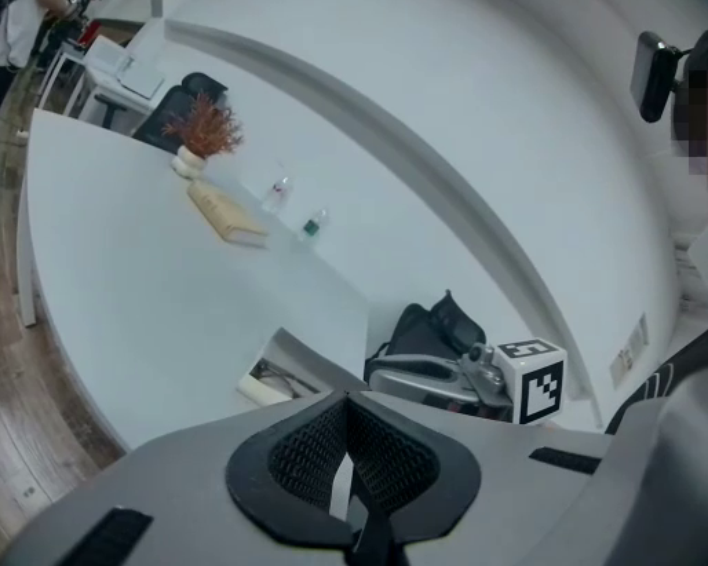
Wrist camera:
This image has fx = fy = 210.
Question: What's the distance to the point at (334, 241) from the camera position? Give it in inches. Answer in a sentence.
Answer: Looking through the camera, the point at (334, 241) is about 40.6 inches away.

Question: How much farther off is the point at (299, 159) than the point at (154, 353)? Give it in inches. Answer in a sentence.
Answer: The camera's distance to the point at (299, 159) is greater than its distance to the point at (154, 353) by 32.6 inches.

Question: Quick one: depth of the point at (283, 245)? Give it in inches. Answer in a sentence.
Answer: As far as I can tell, the point at (283, 245) is 29.1 inches from the camera.

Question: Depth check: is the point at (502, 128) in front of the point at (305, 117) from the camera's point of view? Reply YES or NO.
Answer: YES

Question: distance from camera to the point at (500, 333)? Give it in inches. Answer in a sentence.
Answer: Along the camera's viewing axis, the point at (500, 333) is 41.1 inches out.

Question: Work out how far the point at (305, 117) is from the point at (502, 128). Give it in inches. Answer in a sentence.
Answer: The estimated distance from the point at (502, 128) to the point at (305, 117) is 38.9 inches.

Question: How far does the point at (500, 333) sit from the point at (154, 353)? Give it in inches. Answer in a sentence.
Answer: Going straight from the point at (154, 353) to the point at (500, 333) covers 54.5 inches.

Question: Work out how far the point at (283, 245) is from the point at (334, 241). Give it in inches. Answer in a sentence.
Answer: The distance separating the point at (283, 245) and the point at (334, 241) is roughly 13.4 inches.

